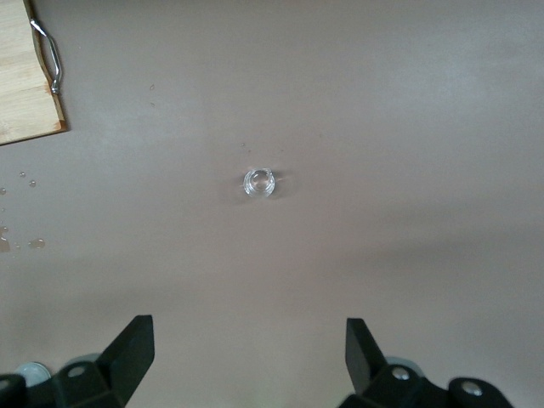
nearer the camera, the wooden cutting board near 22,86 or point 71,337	The wooden cutting board near 22,86.
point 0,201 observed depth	58.7 centimetres.
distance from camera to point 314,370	63.4 centimetres.
